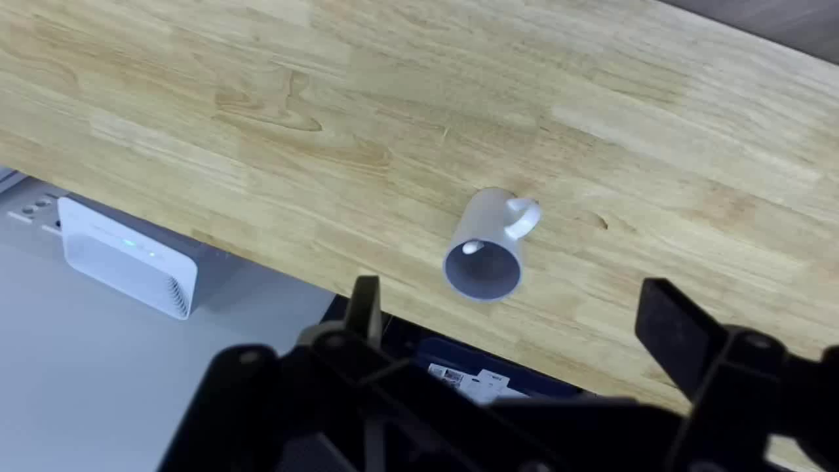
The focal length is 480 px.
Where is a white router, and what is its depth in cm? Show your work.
Pixel: (127, 255)
Edge pixels: (60, 228), (194, 293)
Span in pixels = √((194 − 60)² + (293 − 228)²) = 149 px
Real span ≈ 35.9 cm
Distance from the camera = focal length × real span / span in pixels = 480 × 35.9 / 149 = 115.7 cm
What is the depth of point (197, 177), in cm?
69.7
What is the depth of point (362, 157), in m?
0.612
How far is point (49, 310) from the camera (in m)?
1.192
